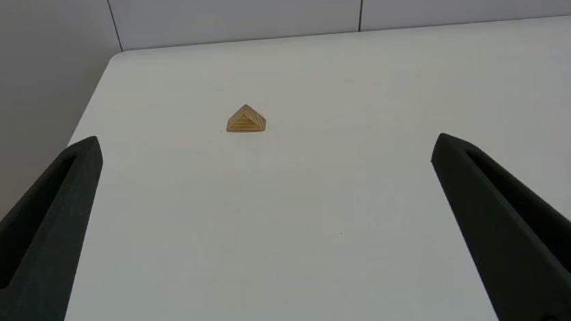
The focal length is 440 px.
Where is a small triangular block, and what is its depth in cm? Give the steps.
Position in the image: (245, 121)
Edges: (229, 118), (264, 118)
Size in the image = 264 - 229 = 35 px
True size ≈ 4.3 cm
Depth = focal length * true size / size in the image = 440 * 4.3 / 35 = 54.1 cm
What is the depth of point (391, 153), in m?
0.490
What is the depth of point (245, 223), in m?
0.428
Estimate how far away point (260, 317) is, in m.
0.350
